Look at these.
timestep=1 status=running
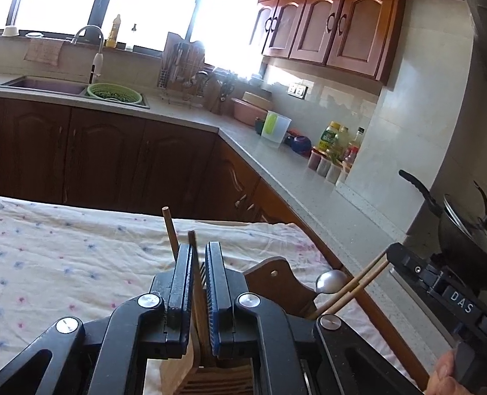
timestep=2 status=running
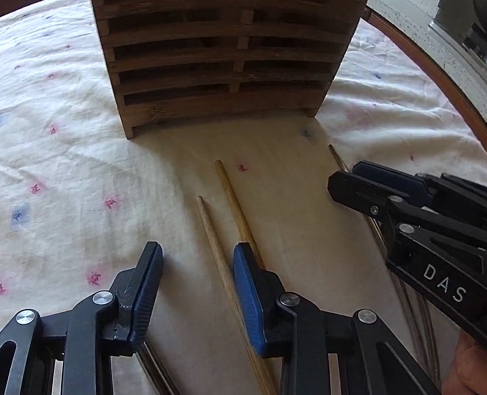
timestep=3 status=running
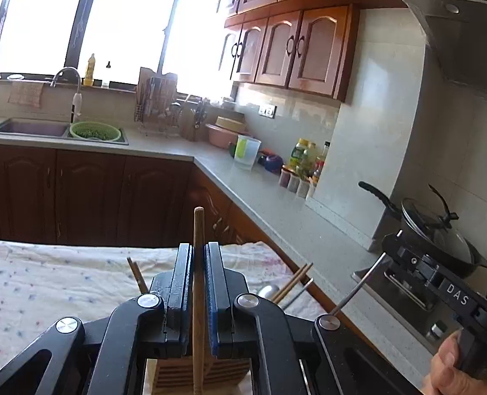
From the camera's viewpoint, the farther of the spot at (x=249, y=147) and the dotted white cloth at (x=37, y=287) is the spot at (x=249, y=147).
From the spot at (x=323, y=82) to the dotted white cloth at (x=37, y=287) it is 45 inches.
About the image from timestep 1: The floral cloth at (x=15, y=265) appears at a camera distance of 10 inches.
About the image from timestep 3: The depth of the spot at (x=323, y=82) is 38 inches.
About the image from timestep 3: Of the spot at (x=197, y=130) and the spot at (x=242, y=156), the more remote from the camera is the spot at (x=197, y=130).
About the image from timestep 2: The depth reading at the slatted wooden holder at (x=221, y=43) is 5 inches.
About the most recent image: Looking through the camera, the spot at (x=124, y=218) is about 52 inches away.
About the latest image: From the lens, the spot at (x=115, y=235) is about 53 inches away.
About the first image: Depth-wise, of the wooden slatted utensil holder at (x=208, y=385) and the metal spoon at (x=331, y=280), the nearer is the wooden slatted utensil holder.
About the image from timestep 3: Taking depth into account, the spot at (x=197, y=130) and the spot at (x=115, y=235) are 34 inches apart.
